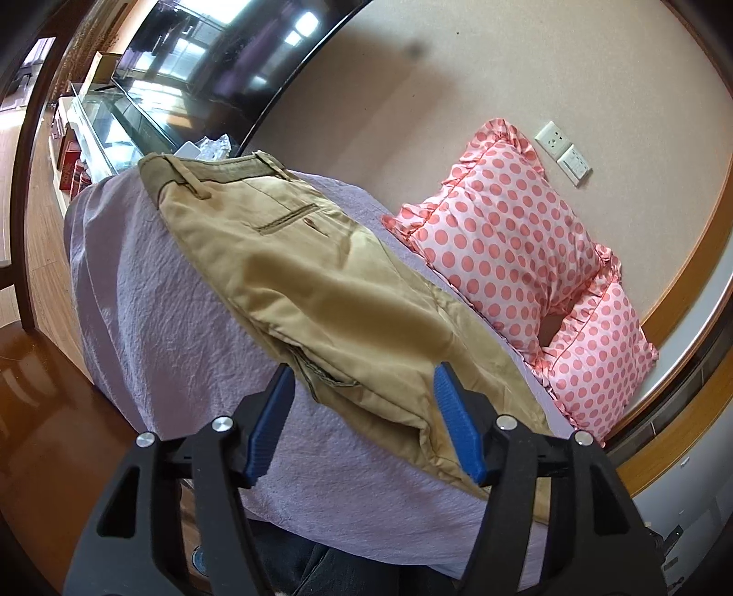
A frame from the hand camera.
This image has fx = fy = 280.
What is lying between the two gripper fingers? It is a pair of khaki pants.
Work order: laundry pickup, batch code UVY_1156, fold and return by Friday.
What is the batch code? UVY_1156
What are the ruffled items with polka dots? They are pillows.
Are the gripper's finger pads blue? Yes, they are blue.
Estimate, in the real 3D scene, the distance from the pants located at <321, 275> to the surface at <555, 92>. Measure in inches. Return JSON. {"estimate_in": 34.1}
